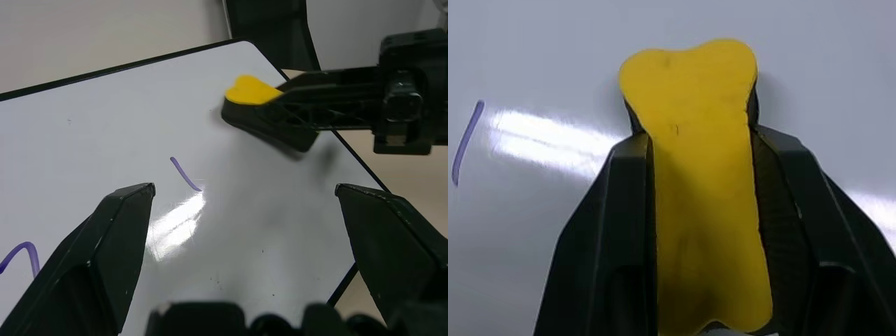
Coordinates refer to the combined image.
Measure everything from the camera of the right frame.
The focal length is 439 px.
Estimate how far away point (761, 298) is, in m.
0.086
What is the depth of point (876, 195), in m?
0.105
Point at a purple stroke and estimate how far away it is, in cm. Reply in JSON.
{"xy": [465, 140], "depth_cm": 13.1}
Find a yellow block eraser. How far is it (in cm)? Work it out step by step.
Location: (698, 185)
Endpoints: (685, 50), (720, 322)
Size in the image = √((720 − 685)² + (322 − 50)²) = 274 px
Actual size ≈ 6.3 cm
Distance from the camera = focal length × actual size / size in the image = 439 × 6.3 / 274 = 10.1 cm
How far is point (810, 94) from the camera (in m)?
0.116
